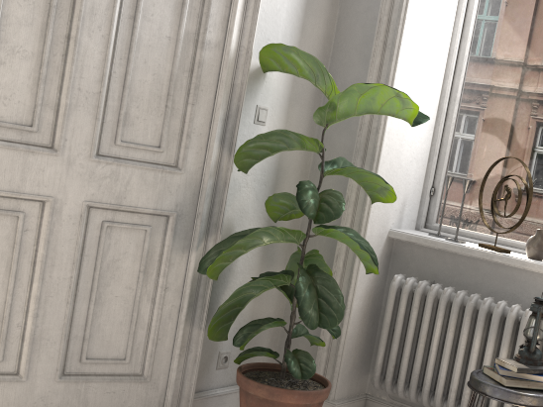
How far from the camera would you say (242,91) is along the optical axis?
3.58 metres

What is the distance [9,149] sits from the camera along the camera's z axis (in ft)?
10.5

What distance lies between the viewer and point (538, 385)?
3145 millimetres

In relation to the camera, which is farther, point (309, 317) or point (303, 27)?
point (303, 27)

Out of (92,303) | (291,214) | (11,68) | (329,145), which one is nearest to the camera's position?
(11,68)

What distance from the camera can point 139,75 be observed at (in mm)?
3399

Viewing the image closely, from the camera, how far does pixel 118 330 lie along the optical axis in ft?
11.5

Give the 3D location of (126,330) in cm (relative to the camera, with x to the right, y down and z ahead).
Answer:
(-57, 50, 352)

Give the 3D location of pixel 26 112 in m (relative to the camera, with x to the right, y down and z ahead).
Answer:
(-0.87, -0.32, 3.22)

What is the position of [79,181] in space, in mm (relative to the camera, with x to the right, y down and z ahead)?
(-708, -80, 3324)

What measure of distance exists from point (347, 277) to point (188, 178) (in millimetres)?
906

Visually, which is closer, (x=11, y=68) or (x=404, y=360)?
(x=11, y=68)

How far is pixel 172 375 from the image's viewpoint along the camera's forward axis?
11.8ft

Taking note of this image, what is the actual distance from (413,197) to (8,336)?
6.43 feet

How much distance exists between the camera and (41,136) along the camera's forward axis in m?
3.25

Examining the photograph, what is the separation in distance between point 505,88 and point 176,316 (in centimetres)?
186

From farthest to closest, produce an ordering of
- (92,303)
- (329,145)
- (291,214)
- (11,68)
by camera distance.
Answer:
1. (329,145)
2. (291,214)
3. (92,303)
4. (11,68)

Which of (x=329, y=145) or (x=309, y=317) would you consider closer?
(x=309, y=317)

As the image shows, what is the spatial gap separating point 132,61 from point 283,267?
4.11 feet

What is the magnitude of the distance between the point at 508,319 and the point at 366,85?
1146 millimetres

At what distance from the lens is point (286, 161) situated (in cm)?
397

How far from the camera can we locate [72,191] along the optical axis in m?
3.32

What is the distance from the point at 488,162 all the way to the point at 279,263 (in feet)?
3.60
